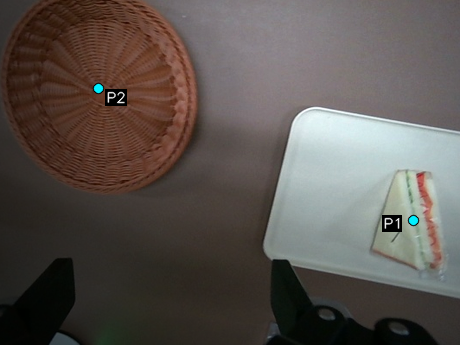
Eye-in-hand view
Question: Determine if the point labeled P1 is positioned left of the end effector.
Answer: no

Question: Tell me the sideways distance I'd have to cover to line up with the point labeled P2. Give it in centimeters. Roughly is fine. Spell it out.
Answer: left by fourteen centimetres

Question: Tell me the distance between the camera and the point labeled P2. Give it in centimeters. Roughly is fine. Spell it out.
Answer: fifty-one centimetres

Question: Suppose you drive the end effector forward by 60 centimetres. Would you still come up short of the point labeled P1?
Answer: no

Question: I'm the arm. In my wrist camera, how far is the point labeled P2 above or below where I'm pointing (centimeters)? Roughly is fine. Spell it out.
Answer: up by ten centimetres

